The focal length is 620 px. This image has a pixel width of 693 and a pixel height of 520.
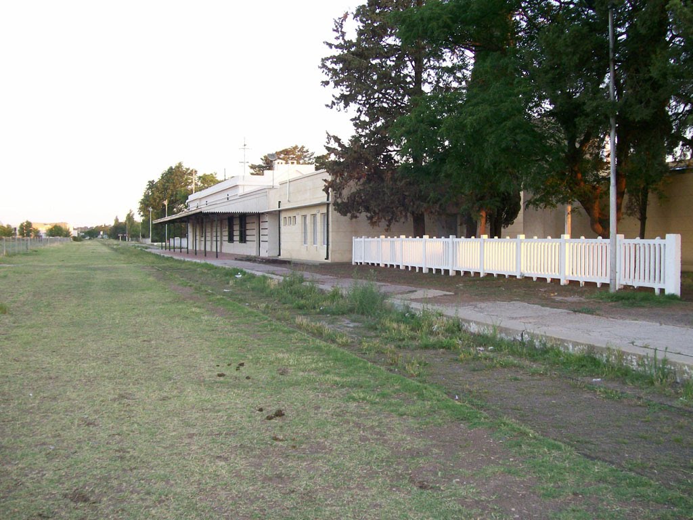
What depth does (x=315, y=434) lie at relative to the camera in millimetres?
4926

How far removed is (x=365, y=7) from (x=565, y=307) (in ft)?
60.5

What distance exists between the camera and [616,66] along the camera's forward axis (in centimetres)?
1506

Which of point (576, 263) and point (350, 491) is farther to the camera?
point (576, 263)

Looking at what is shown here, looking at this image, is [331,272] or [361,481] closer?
[361,481]

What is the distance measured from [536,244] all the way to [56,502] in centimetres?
1592

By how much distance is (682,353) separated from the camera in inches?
291

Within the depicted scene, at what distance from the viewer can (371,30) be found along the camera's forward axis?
85.2 feet

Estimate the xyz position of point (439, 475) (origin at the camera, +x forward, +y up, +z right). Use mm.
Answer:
(4113, -1422, 614)

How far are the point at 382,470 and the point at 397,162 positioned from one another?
23.6 metres

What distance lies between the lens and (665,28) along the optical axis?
13875 mm

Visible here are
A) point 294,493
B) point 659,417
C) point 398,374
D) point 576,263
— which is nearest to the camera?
point 294,493

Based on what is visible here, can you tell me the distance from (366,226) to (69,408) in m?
24.8

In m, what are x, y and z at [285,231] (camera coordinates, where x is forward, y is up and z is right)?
(36.44, 1.64, -3.54)

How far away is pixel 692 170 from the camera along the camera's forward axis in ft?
69.6

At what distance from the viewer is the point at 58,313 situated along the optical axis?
1230cm

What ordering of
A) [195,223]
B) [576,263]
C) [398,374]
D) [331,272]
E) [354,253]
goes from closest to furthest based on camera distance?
[398,374], [576,263], [331,272], [354,253], [195,223]

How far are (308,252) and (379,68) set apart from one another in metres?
10.8

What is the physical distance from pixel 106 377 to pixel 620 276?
11780 mm

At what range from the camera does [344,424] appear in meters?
5.16

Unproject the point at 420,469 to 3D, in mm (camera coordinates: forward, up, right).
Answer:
(4227, -1420, 502)

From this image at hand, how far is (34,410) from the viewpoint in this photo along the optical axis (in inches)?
217

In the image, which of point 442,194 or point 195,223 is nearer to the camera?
point 442,194
